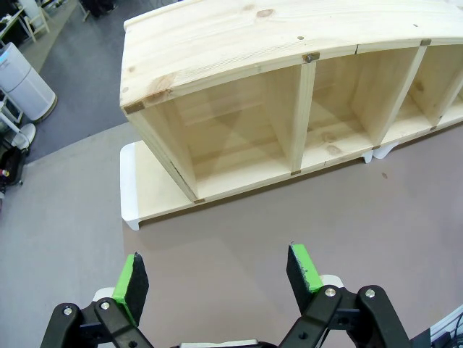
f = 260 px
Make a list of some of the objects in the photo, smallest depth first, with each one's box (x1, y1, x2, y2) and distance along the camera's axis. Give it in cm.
wooden cubby shelf: [120, 0, 463, 229], 52.2 cm
white cylindrical air purifier: [0, 43, 56, 121], 144.5 cm

